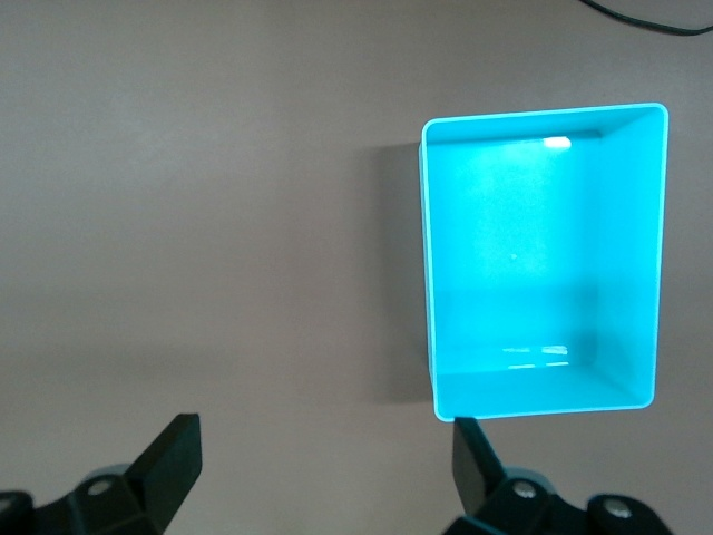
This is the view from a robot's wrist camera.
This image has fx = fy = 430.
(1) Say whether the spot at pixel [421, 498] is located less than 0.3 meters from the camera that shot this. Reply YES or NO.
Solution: NO
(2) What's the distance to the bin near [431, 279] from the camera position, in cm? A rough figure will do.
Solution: Somewhere near 46 centimeters.
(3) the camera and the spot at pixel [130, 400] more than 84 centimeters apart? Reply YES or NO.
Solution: NO
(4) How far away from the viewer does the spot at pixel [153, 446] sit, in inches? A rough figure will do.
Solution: The spot at pixel [153, 446] sits about 5 inches away.
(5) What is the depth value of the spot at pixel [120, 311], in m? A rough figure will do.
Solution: 0.56 meters from the camera.
